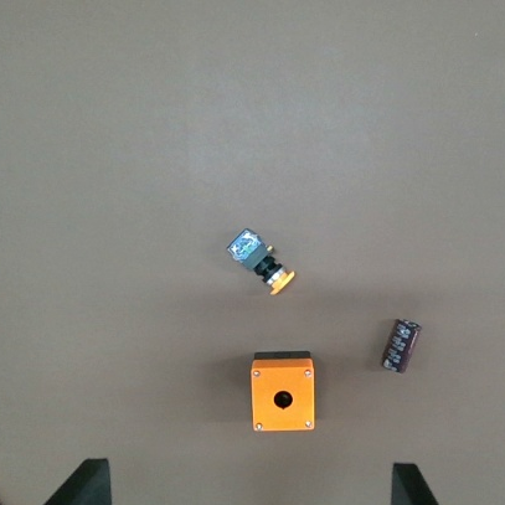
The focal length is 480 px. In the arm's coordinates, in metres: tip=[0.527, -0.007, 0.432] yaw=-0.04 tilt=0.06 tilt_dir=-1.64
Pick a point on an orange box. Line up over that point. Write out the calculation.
Orange box: at (284, 391)
Going straight down, the gripper lands at: (275, 291)
Gap right in the picture ~ 0.011 m
Gap up in the picture ~ -0.115 m
Picture right, in the arm's axes = (cos(yaw), sin(yaw)) = (cos(-0.04), sin(-0.04)) = (0.999, -0.040)
Picture up, in the arm's axes = (-sin(yaw), cos(yaw)) = (0.040, 0.999)
Move = gap right * picture right + gap up * picture up = 0.011 * (0.999, -0.040) + (-0.115) * (0.040, 0.999) = (0.006, -0.115) m
Target = tip + move = (0.527, -0.007) + (0.006, -0.115) = (0.533, -0.122) m
Length of the move = sqrt(0.006**2 + (-0.115)**2) = 0.115 m
Lined up before moving (within 0.02 m)? 0.115 >= 0.02, so no
